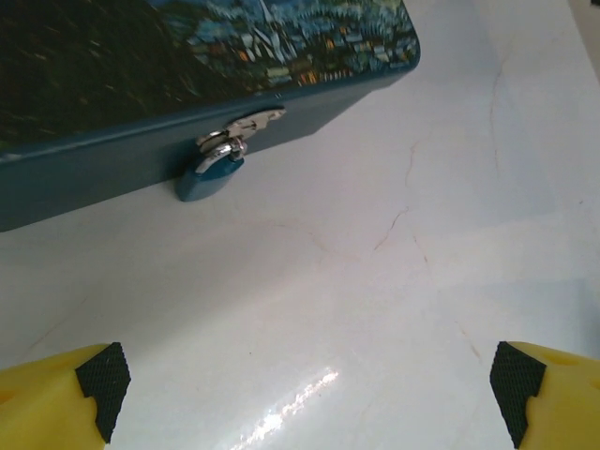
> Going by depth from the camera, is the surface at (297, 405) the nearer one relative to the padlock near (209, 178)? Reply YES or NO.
NO
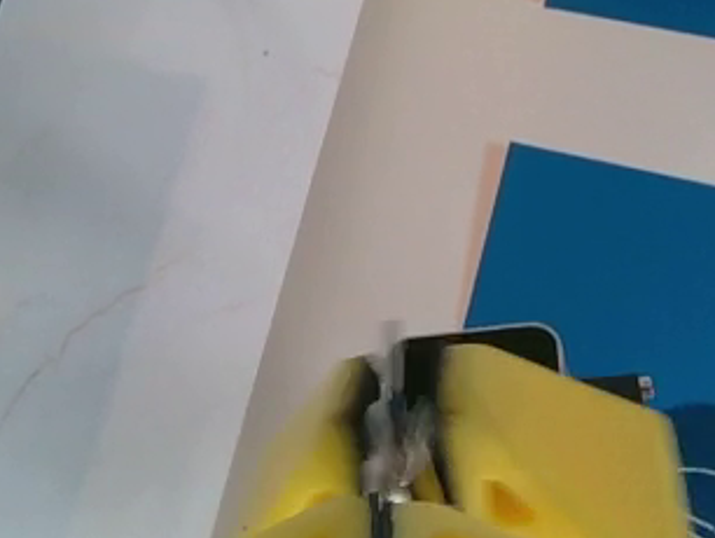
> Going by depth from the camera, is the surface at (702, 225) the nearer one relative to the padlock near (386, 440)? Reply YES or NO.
NO
